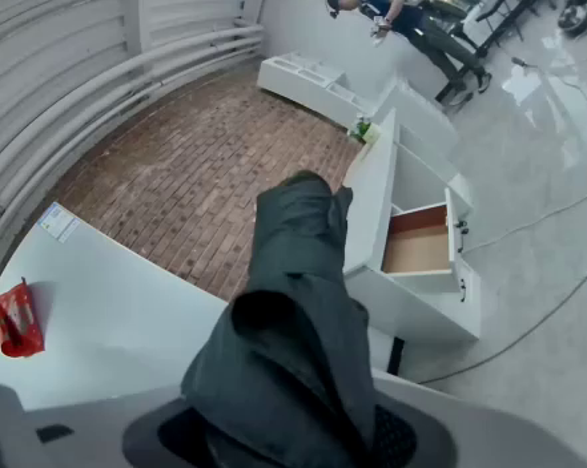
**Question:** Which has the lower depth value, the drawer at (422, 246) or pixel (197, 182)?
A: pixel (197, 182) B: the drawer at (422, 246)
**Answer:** B

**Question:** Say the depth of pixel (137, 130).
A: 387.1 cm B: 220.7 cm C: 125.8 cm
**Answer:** C

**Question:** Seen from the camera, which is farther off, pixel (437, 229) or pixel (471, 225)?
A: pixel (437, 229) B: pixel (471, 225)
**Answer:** B

